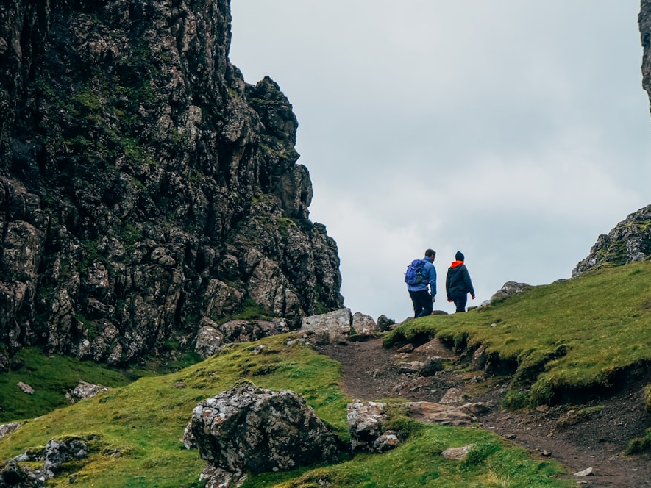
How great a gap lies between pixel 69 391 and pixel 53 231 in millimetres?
24275

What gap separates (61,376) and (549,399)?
56696 mm

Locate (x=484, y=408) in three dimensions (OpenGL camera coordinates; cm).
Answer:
(889, -924, -3269)

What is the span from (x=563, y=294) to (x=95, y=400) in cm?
4128

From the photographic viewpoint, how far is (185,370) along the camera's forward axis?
5489 cm

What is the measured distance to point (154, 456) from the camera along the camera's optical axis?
33.5 metres

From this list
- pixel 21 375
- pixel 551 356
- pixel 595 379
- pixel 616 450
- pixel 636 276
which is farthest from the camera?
pixel 21 375

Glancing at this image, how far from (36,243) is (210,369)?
3705 centimetres

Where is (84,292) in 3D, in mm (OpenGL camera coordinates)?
(-32964, -6592, -79318)

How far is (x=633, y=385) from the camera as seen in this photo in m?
28.0

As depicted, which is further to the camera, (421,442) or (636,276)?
(636,276)

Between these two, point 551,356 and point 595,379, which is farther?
point 551,356

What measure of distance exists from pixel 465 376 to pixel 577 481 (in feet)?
62.8

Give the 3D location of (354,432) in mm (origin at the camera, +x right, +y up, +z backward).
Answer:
(1509, -9687, -29915)

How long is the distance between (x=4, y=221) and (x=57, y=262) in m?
8.34

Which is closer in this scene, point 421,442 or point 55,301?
point 421,442

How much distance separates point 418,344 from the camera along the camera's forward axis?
5086 cm

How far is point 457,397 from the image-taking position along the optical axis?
119 feet

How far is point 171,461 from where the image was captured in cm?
3267

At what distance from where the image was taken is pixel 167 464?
106 feet

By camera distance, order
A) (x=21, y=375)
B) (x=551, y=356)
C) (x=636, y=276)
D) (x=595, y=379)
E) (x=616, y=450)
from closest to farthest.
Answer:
(x=616, y=450) < (x=595, y=379) < (x=551, y=356) < (x=636, y=276) < (x=21, y=375)

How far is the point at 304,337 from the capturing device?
184 ft

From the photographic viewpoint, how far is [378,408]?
103 feet
